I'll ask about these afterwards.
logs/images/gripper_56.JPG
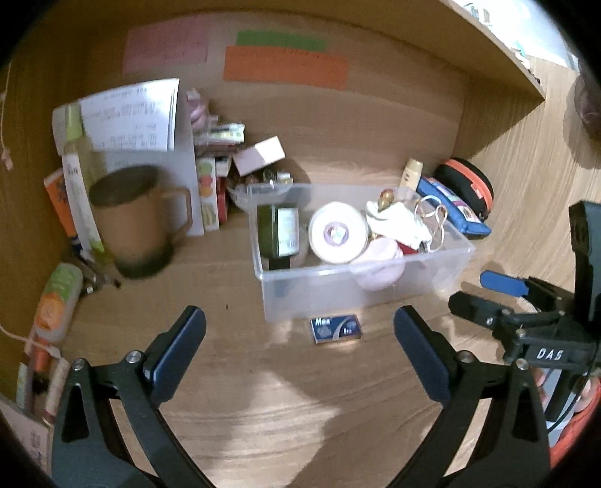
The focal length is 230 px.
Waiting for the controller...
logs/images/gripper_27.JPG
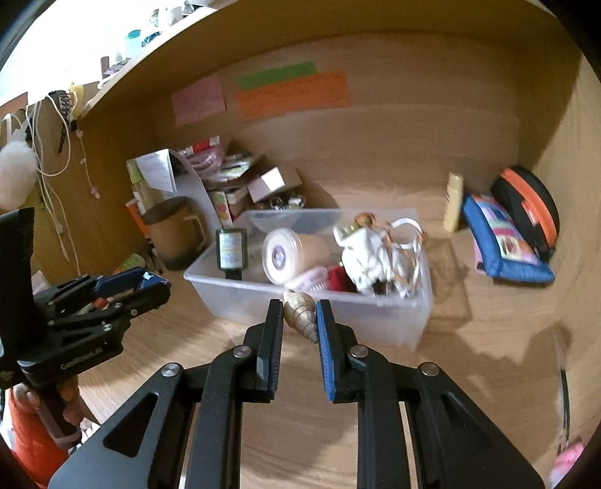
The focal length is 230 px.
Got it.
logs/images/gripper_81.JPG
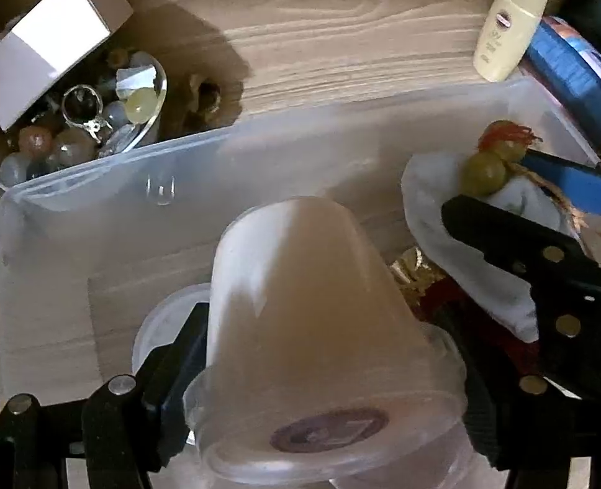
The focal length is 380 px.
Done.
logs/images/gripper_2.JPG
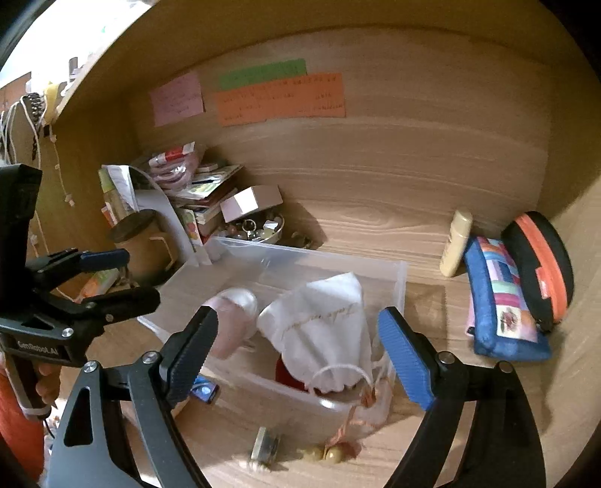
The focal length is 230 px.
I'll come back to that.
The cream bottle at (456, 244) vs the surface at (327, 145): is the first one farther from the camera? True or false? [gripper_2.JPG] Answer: false
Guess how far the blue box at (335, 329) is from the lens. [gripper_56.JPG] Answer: The depth at the blue box at (335, 329) is 212 millimeters.
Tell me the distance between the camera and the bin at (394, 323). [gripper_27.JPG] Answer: The distance between the camera and the bin at (394, 323) comes out to 182 millimeters.
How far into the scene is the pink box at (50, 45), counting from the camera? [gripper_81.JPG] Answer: Relative to the camera, the pink box at (50, 45) sits at a depth of 118 millimeters.
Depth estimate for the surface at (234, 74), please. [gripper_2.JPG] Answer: The camera is separated from the surface at (234, 74) by 275 millimeters.
